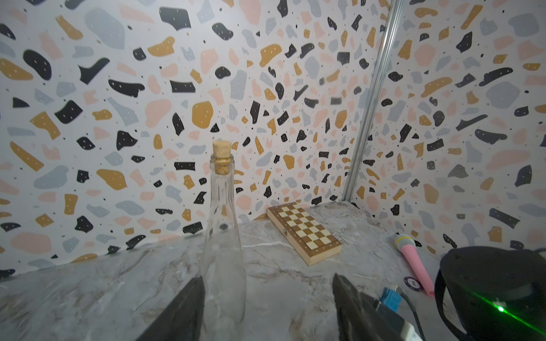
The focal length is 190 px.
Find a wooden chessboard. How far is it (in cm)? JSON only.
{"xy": [311, 239], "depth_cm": 56.0}
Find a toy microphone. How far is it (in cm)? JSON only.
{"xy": [404, 243], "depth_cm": 57.1}
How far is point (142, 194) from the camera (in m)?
0.494
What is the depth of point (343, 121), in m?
0.734
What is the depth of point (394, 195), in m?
0.718
